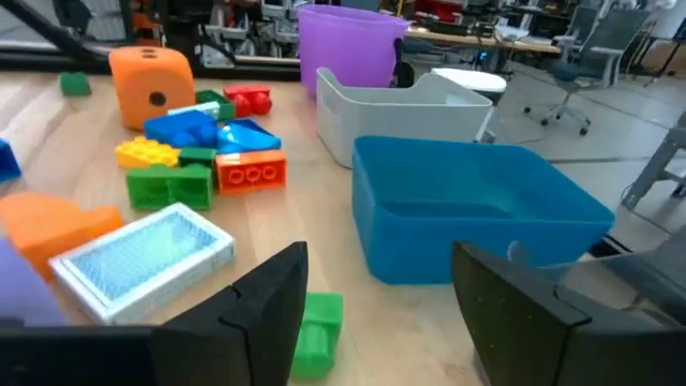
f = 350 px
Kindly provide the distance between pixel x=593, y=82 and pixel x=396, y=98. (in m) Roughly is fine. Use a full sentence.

From pixel x=593, y=82 to pixel x=396, y=98 it is 3.6 m.

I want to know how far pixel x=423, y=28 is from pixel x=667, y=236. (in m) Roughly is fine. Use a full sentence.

distance from pixel x=423, y=28 to pixel x=667, y=236 is roughly 1.9 m

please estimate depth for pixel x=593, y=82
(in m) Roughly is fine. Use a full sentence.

From the viewpoint of this photo, pixel x=593, y=82 is 3.2 m away.

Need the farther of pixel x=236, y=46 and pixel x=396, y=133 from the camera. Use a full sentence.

Of the two, pixel x=236, y=46 and pixel x=396, y=133, the farther is pixel x=236, y=46.

